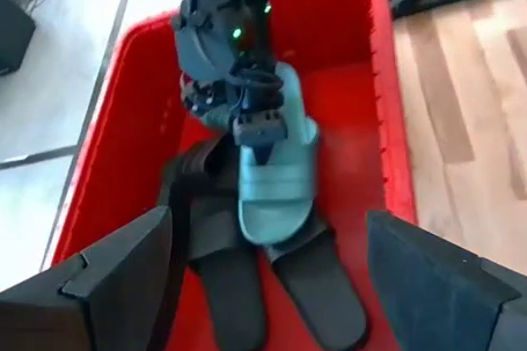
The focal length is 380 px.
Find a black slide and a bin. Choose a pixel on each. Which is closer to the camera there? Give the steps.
Black slide: pixel (304, 258), depth ≈ 50.2 cm
Bin: pixel (332, 26), depth ≈ 58.9 cm
Comparison: 50.2 < 58.9
Closer to the camera: black slide
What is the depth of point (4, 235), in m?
2.21
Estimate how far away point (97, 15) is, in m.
2.98
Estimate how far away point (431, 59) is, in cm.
61.5
